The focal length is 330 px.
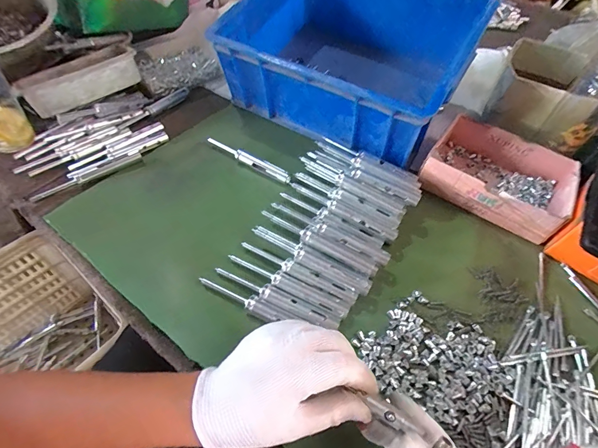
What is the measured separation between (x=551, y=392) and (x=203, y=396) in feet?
1.034

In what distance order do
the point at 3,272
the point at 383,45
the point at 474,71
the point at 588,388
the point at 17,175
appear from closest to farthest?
the point at 588,388, the point at 17,175, the point at 383,45, the point at 474,71, the point at 3,272

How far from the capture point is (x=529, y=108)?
480 mm

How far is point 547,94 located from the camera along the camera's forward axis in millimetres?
456

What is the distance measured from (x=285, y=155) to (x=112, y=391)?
1.380 feet

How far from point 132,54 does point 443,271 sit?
1.784 ft

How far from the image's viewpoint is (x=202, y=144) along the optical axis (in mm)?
499

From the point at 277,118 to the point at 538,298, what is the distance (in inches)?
17.04

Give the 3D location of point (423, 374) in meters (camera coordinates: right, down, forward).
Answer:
(0.120, 0.145, 0.321)

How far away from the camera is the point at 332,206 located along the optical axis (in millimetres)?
412

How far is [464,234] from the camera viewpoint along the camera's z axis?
16.74 inches

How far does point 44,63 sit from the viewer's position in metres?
0.529

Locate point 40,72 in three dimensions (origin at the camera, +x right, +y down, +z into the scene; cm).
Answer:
(-39.8, -23.4, 51.2)

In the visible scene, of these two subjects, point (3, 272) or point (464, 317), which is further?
point (3, 272)

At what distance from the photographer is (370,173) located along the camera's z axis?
427mm

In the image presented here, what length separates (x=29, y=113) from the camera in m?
0.527

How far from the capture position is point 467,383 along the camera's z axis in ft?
1.038

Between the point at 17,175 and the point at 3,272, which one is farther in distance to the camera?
the point at 3,272

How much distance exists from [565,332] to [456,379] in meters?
0.141

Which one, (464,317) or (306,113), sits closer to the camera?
(464,317)

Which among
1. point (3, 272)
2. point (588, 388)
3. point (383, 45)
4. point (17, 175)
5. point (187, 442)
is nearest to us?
point (187, 442)

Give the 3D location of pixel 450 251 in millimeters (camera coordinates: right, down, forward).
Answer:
(187, 34, 410)

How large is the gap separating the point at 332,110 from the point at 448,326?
31.0 centimetres
